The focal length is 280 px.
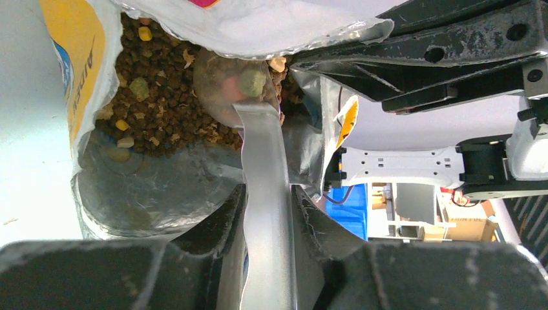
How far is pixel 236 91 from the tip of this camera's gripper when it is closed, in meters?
0.057

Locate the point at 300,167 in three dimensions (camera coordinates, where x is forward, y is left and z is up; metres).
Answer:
(0.214, -0.018, -0.009)

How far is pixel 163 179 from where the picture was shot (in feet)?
0.674

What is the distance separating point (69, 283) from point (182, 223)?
173 millimetres

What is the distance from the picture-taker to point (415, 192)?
111.4 centimetres

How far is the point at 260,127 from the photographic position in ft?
0.486

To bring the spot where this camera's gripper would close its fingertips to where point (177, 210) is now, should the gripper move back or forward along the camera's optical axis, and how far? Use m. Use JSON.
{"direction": "forward", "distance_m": 0.048}

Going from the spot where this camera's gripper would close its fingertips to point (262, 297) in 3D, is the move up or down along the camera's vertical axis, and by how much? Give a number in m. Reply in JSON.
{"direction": "down", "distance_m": 0.039}

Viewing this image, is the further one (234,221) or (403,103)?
(403,103)

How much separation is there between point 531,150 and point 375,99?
0.244 metres

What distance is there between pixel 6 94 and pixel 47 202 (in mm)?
74

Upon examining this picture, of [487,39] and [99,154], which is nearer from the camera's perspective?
[487,39]

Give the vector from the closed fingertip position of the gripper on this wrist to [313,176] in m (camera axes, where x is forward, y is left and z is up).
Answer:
(0.063, -0.031, 0.002)

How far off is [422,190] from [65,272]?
3.996 feet

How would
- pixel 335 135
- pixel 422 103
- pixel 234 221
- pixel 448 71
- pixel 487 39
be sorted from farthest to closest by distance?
1. pixel 335 135
2. pixel 422 103
3. pixel 448 71
4. pixel 487 39
5. pixel 234 221

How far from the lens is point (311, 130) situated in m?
0.212

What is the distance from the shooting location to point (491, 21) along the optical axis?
135mm

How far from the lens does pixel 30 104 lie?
0.184m

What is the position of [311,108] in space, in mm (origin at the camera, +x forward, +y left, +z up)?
(210, -27, 36)

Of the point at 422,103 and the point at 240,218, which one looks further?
the point at 422,103

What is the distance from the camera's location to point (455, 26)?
145mm

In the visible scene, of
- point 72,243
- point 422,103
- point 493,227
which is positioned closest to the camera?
point 72,243

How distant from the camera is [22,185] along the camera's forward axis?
0.178 m

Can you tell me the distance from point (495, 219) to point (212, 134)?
4.322 meters

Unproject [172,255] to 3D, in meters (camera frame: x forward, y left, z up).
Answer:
(0.040, 0.015, -0.014)

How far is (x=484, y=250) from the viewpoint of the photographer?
3.4 centimetres

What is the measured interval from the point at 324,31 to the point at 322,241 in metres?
0.108
